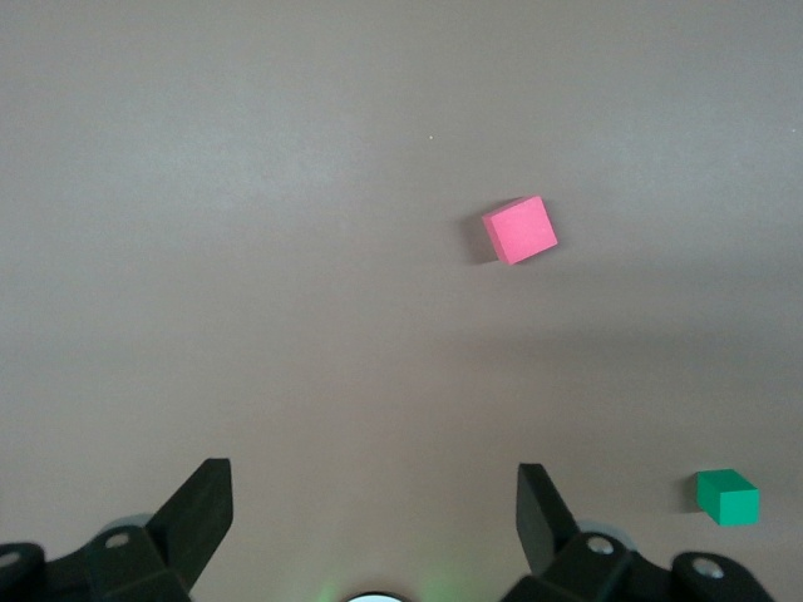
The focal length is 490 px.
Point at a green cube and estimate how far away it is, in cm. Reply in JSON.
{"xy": [728, 497], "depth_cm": 61.8}
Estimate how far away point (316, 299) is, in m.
0.62
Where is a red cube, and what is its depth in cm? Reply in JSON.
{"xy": [521, 230], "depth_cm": 54.4}
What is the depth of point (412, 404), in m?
0.65
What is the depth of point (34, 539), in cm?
68.7
